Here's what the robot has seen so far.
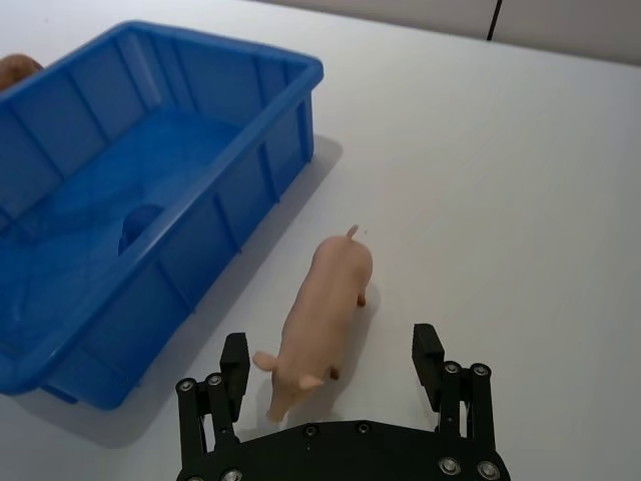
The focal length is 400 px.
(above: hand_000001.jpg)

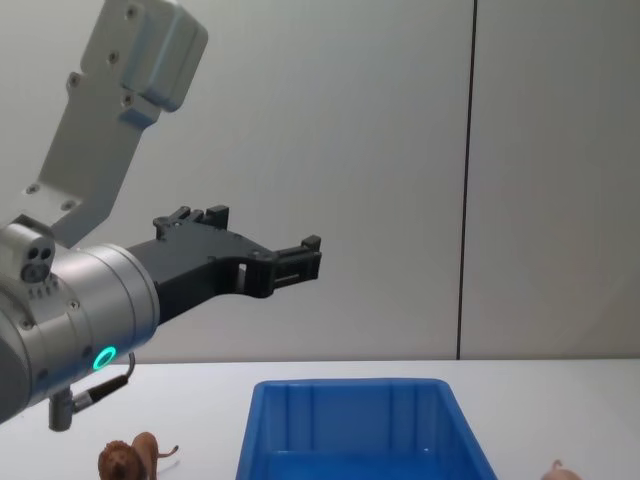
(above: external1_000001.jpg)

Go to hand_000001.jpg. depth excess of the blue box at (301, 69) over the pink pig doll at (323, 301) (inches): 3
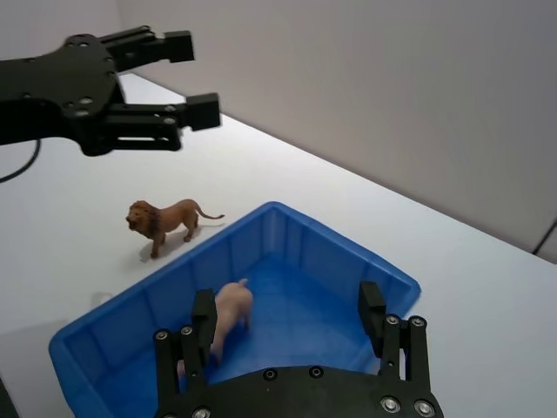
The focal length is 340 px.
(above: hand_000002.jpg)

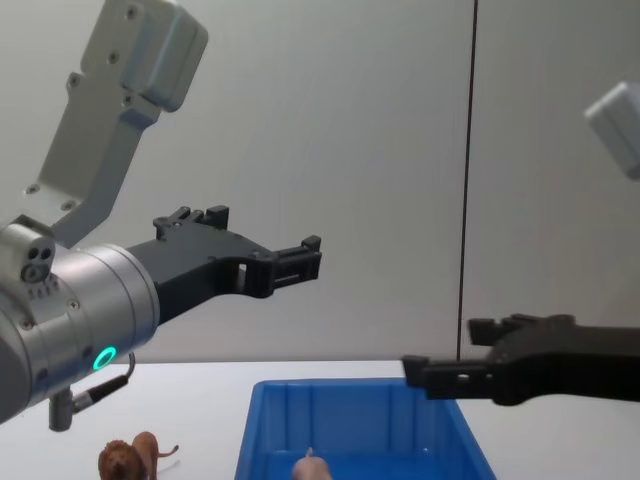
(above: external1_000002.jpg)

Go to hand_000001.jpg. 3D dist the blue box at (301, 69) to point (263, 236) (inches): 4
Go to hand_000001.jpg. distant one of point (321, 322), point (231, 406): point (321, 322)
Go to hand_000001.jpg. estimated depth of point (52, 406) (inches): 8
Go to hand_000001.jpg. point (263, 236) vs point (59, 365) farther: point (263, 236)
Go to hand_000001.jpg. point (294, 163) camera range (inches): 11
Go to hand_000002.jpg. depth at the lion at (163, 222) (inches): 15
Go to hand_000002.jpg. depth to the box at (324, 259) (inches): 14
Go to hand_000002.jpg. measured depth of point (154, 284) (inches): 11
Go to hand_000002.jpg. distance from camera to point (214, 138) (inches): 25
